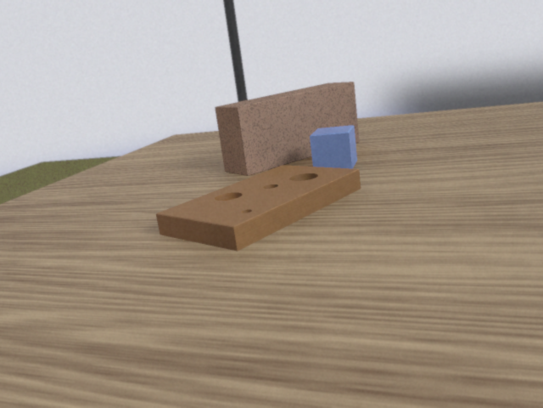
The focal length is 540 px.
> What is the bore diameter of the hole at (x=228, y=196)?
0.8 in
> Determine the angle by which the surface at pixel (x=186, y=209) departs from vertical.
90°
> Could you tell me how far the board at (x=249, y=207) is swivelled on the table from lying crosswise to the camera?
49°
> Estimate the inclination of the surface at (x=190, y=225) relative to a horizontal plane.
90°
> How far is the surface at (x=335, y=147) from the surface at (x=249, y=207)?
5.7 in
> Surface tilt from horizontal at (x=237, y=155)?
90°
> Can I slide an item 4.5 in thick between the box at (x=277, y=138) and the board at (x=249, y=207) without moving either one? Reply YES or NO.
NO
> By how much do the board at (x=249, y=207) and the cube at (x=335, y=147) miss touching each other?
1.3 in
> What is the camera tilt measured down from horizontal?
16°
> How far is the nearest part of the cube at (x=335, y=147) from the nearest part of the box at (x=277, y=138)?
1.3 in
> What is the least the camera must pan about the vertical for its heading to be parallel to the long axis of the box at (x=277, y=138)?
54°
